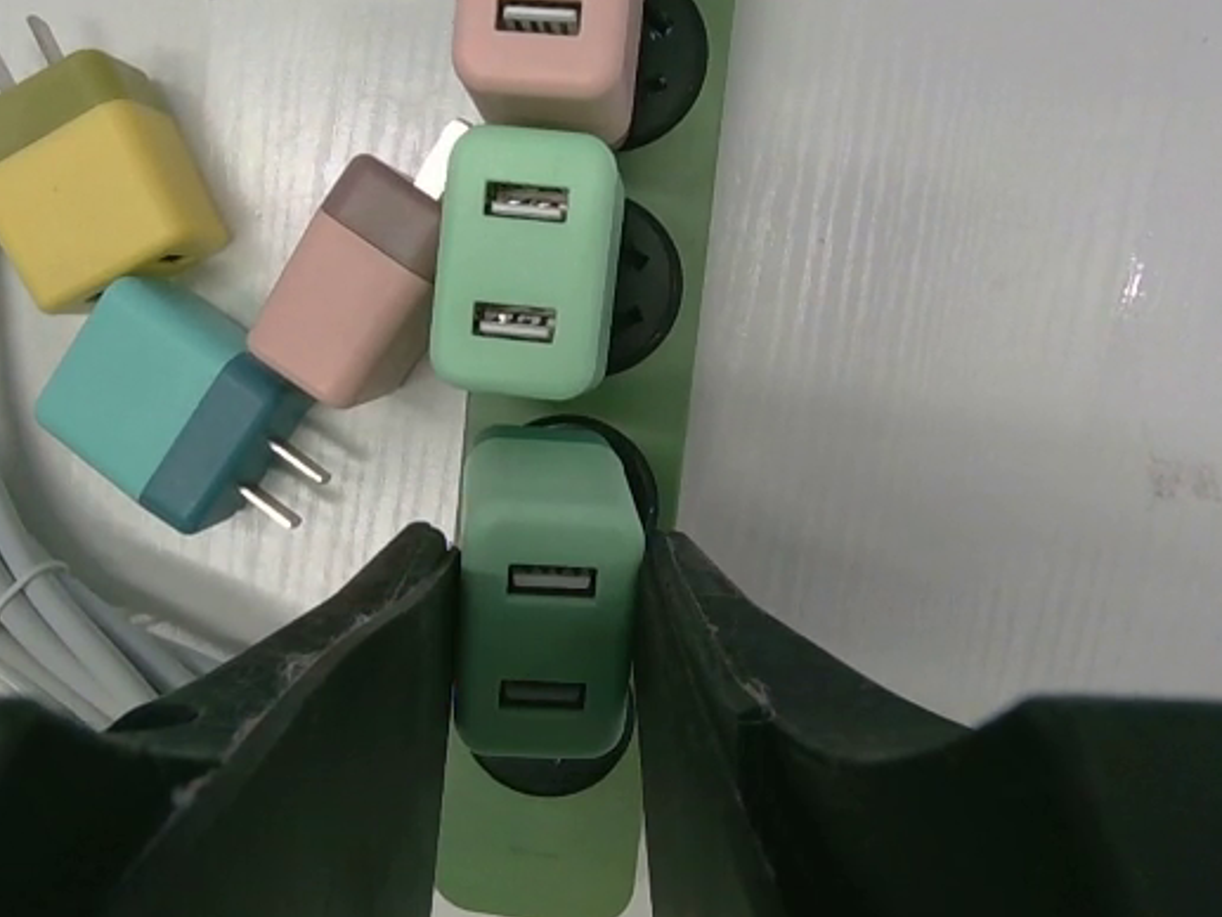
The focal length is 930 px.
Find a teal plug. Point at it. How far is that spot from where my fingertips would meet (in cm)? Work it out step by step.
Where the fingertips would meet: at (545, 546), depth ≈ 14.9 cm
Teal plug: at (533, 211), depth ≈ 14.0 cm
Ahead = object depth - fingertip depth = 14.0 - 14.9 = -0.9 cm
Right of the fingertips ≈ -0.2 cm
Down from the fingertips ≈ -5.2 cm
Total distance = √(ahead² + right² + down²) = √((-0.9)² + (-0.2)² + (-5.2)²) = 5.3 cm
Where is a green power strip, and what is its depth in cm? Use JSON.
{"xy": [523, 856], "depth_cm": 19.9}
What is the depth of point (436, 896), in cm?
23.3
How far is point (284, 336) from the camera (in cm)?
18.1
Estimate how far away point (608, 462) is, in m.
0.14
